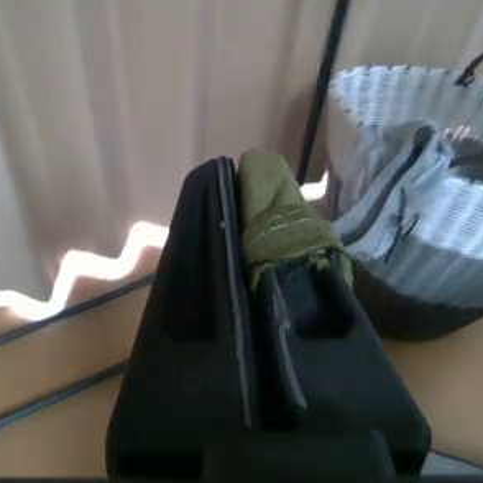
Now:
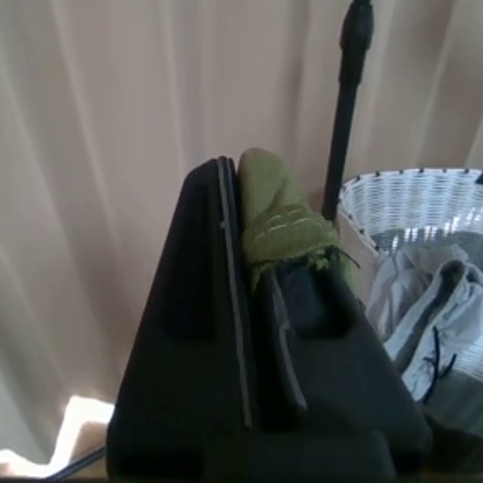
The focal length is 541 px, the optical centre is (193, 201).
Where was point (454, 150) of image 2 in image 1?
[441, 63]
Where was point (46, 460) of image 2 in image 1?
[46, 299]
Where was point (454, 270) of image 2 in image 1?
[424, 135]
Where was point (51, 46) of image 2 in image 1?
out of view
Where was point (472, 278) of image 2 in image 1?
[439, 148]
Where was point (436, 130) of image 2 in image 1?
[427, 40]
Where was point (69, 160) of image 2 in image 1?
[94, 11]
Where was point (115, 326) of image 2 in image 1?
[117, 186]
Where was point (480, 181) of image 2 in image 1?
[459, 82]
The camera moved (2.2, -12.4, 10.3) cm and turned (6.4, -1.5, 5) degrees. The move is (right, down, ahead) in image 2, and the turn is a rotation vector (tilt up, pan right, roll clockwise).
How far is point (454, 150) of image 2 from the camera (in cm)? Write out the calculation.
Match in image 1: (441, 63)
Lens distortion: small
Corrected for the turn = (441, 63) rotated by (-6.4, 1.5, -5) degrees = (442, 103)
Disparity in y = 103 - 150 = -47 px
Pixels from centre = 103 - 201 = -98 px
Depth = (focal length × move down - pixels from centre × move ahead) / disparity = (541 × (-12.4) - (-98) × 10.3) / (-47) = (-6708.4 - (-1009.4)) / (-47) = -5699 / (-47) = 121.3 cm
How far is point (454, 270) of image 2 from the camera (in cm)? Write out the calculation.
Match in image 1: (424, 135)
Lens distortion: small
Corrected for the turn = (424, 135) rotated by (-6.4, 1.5, -5) degrees = (435, 175)
Disparity in y = 175 - 270 = -95 px
Pixels from centre = 175 - 201 = -26 px
Depth = (focal length × move down - pixels from centre × move ahead) / disparity = (541 × (-12.4) - (-26) × 10.3) / (-95) = (-6708.4 - (-267.8)) / (-95) = -6440.6 / (-95) = 67.8 cm
